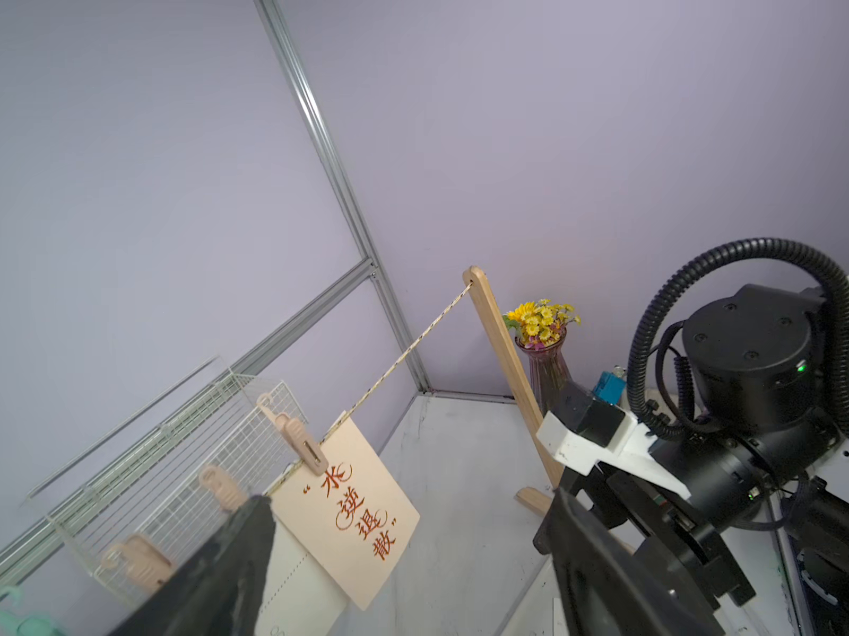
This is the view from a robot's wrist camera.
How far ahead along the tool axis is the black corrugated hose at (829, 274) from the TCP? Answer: Approx. 11.0 centimetres.
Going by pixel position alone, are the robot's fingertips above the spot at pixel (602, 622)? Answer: Yes.
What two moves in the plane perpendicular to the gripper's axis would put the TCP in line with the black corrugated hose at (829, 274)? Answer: The gripper should go 21.3 centimetres right and 2.1 centimetres up.
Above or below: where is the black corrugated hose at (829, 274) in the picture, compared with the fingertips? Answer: The black corrugated hose at (829, 274) appears above the fingertips in the picture.
